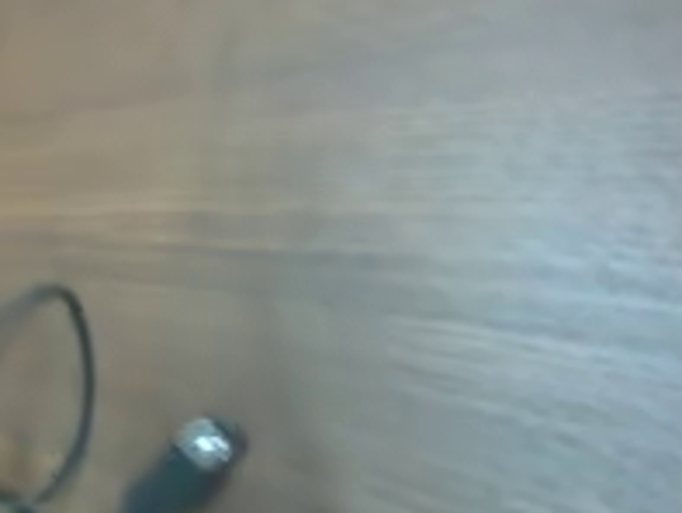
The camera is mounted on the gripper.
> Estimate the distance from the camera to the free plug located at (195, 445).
~33.4 cm
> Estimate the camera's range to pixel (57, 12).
~47.7 cm
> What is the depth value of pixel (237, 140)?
~35.5 cm
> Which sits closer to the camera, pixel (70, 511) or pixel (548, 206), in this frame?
Pixel (548, 206)
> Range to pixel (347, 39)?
~32.6 cm
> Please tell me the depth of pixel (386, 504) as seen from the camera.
~27.5 cm
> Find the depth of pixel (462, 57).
~29.1 cm
